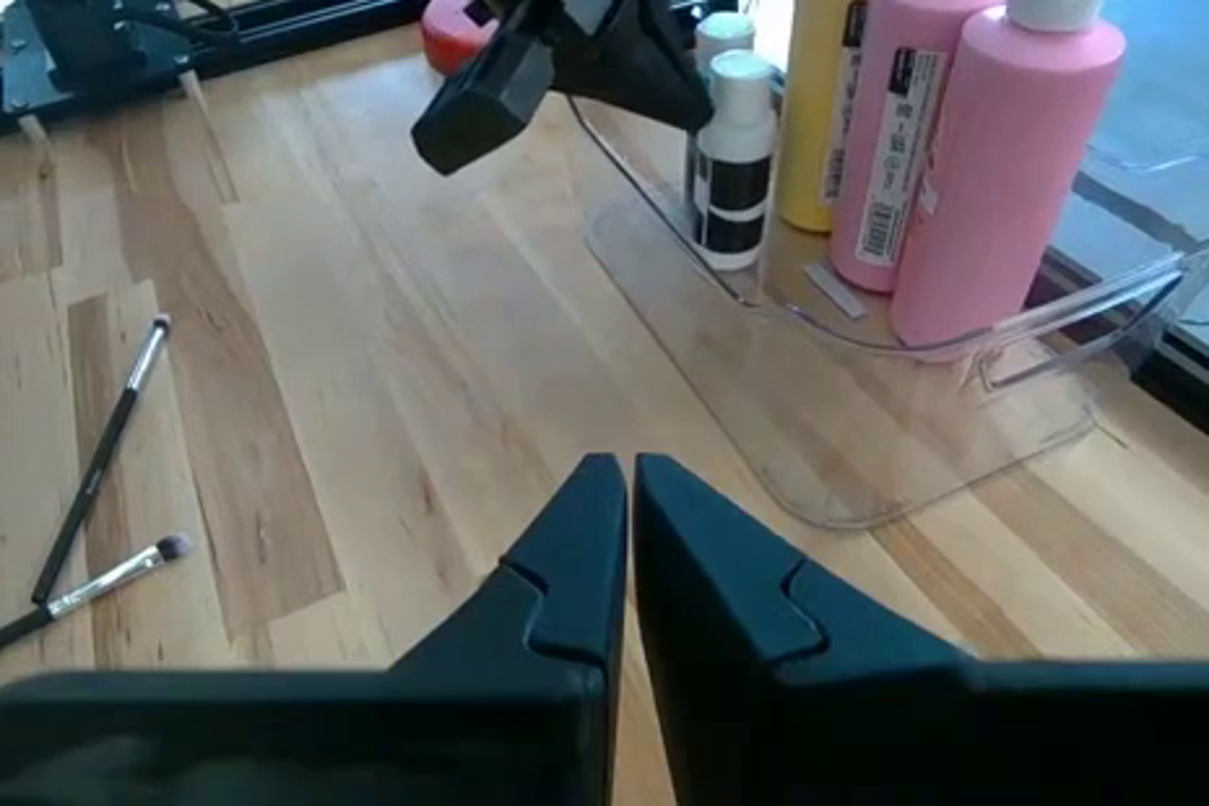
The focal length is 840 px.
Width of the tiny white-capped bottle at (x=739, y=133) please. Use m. 0.033
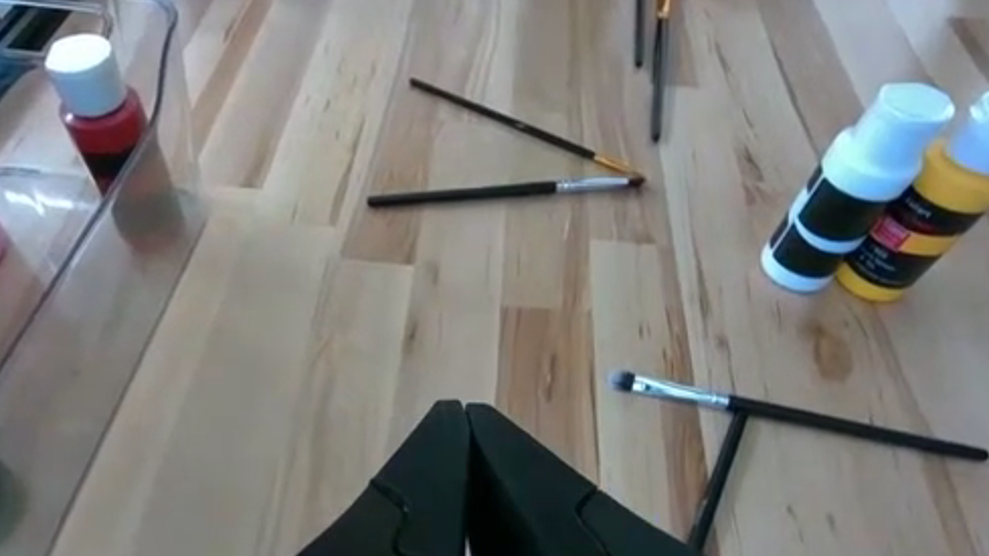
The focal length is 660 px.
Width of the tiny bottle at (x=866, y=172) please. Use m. 0.031
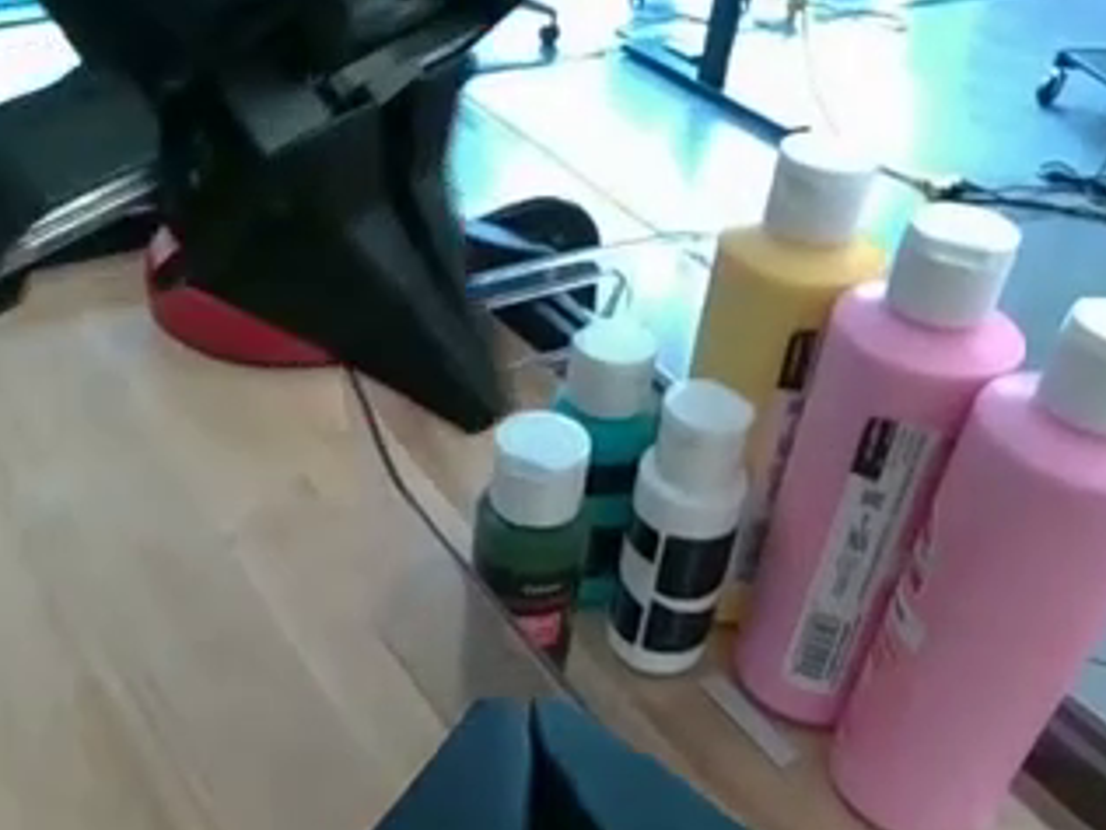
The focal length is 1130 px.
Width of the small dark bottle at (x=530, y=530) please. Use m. 0.031
